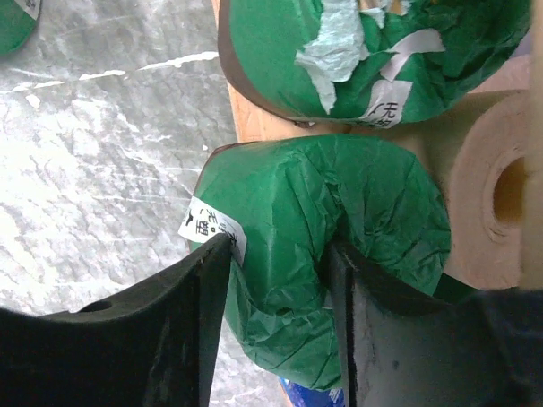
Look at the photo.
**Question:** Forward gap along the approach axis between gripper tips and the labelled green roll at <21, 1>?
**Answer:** approx. 5.6in

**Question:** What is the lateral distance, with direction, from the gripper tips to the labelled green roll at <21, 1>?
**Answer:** left: 6.3in

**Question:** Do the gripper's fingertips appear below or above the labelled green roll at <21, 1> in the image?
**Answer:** below

